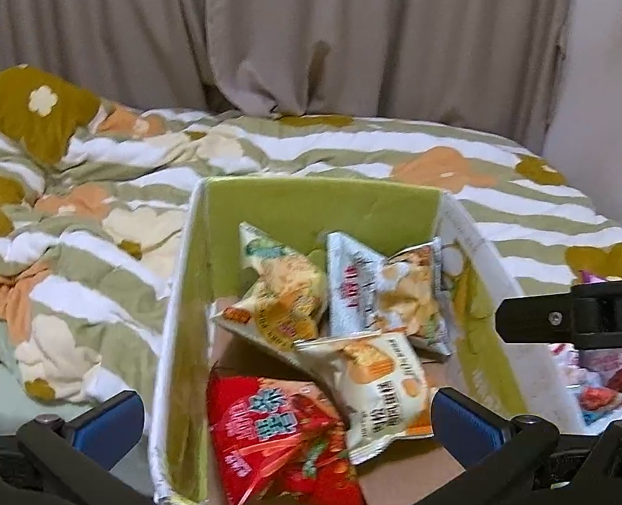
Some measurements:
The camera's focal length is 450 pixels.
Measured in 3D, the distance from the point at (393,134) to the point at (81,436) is 1215 millimeters.
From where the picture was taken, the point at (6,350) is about 569 millimeters away.
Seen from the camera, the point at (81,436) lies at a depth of 94 millimeters.
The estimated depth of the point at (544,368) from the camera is 272 millimeters.
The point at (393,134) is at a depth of 1211 millimeters.
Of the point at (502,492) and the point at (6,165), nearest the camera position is the point at (502,492).
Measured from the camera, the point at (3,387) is 548 millimeters away.
